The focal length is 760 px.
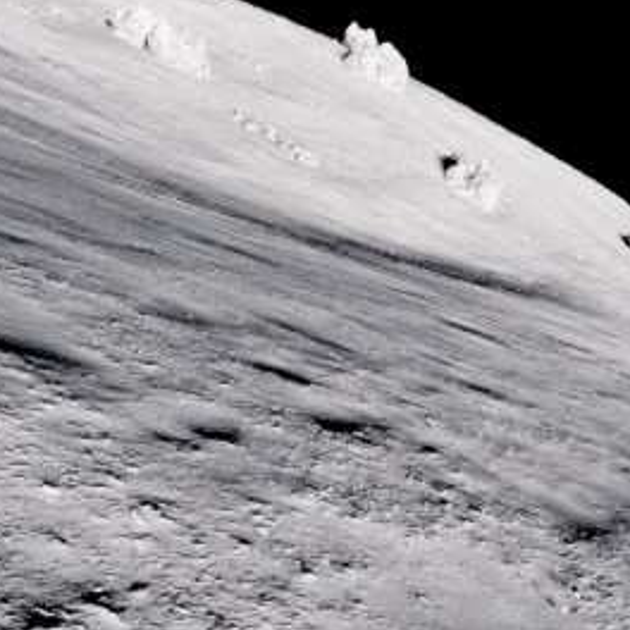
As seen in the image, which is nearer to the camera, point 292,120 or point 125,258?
point 125,258

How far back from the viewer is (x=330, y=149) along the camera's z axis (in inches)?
2329

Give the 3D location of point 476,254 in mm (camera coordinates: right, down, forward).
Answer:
(10925, -3823, 51839)

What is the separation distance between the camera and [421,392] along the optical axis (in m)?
8.29

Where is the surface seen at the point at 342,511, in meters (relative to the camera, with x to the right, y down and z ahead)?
(0.17, 1.18, 4.48)

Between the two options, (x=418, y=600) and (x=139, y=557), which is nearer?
(x=139, y=557)

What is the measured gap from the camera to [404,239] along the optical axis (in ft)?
155

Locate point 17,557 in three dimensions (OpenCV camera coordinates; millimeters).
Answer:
(-1131, 952, 3044)

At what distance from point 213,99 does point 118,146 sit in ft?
72.4

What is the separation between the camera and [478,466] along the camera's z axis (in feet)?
21.0

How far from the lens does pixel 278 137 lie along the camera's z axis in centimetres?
5542

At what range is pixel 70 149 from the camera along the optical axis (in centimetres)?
2438

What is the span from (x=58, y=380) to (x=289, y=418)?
64.4 inches

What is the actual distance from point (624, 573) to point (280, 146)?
49504 millimetres

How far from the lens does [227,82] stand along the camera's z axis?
6232cm

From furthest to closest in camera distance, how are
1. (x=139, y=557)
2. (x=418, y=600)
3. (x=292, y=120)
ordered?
(x=292, y=120)
(x=418, y=600)
(x=139, y=557)

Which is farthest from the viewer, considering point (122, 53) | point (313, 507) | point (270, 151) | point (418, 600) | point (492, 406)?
point (122, 53)

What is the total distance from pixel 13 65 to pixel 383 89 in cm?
4469

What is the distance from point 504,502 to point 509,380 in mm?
5811

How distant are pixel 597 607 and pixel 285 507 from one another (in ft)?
6.86

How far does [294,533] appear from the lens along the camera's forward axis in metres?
4.00

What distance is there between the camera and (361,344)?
9572mm

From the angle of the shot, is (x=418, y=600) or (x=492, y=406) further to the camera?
(x=492, y=406)
